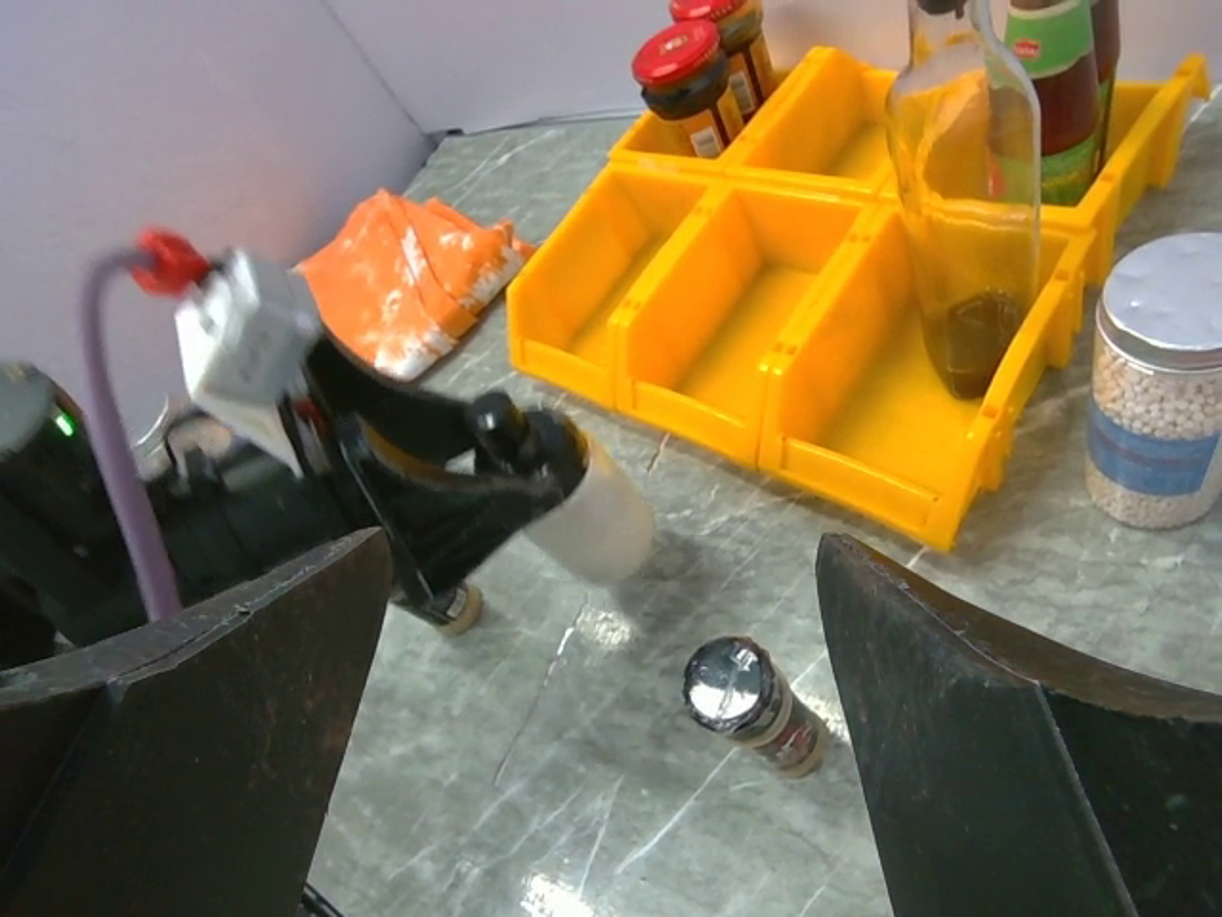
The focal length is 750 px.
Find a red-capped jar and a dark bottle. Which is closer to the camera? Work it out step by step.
Red-capped jar: pixel (680, 67), depth: about 52.3 cm
Dark bottle: pixel (1051, 37), depth: about 36.6 cm
Compare the depths: 36.6 < 52.3
Answer: dark bottle
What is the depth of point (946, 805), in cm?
8.9
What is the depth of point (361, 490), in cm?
29.4
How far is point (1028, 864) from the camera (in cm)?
7.1
